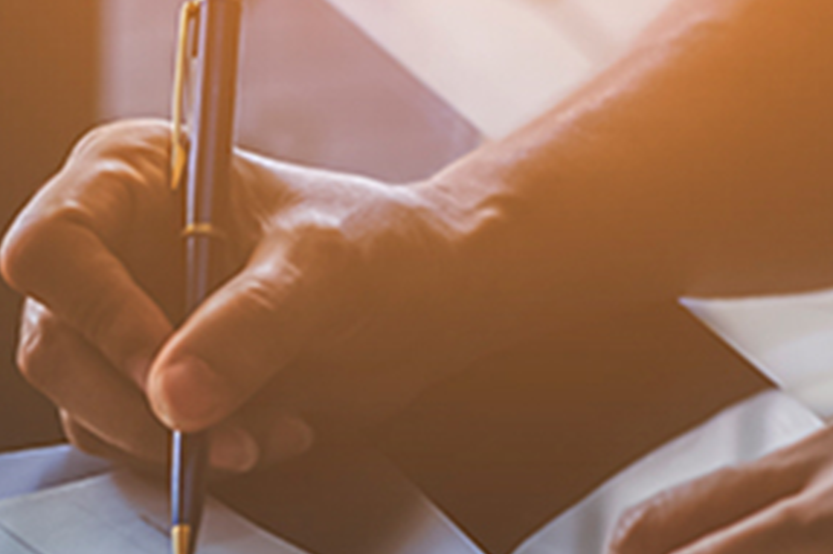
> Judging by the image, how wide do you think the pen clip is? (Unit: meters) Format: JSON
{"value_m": 0.004}
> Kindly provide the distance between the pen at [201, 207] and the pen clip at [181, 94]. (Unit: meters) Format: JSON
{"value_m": 0.029}
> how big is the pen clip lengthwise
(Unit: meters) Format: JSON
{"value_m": 0.044}
